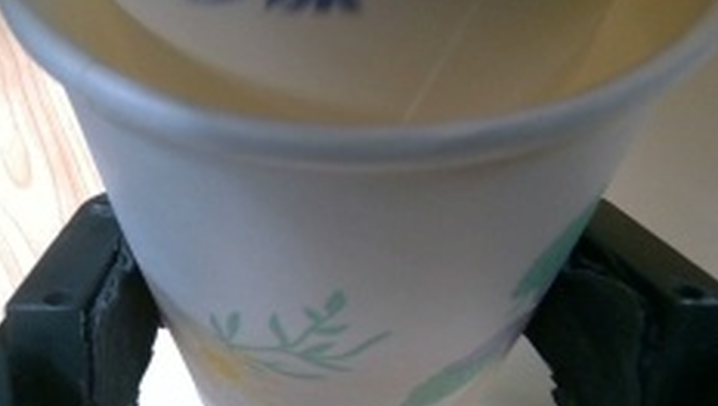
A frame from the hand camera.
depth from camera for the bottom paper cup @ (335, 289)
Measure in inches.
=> Roughly 2.3 in
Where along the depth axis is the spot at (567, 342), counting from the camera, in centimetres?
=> Roughly 8.6 cm
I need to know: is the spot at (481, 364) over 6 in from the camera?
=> No
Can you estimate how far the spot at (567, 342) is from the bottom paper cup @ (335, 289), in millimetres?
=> Roughly 40 mm
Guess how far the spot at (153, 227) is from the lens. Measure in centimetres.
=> Roughly 6.2 cm
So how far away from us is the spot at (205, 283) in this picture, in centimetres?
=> Roughly 6.4 cm
